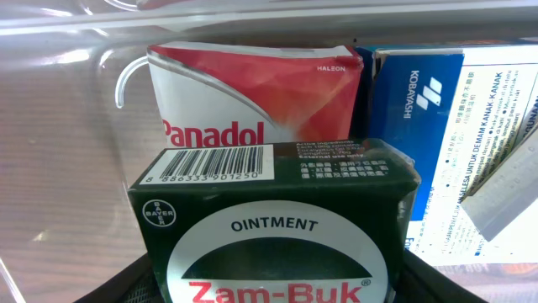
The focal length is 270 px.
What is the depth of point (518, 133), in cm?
9.9
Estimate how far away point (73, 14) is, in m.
0.117
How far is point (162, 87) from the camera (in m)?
0.086
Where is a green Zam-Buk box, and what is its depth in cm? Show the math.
Position in the image: (273, 220)
Endpoints: (139, 221), (408, 221)
Span in the image = 408 − 139 = 269 px
Physical span ≈ 6.0 cm
Distance = focal length × physical span / span in the image = 270 × 6.0 / 269 = 6.0 cm
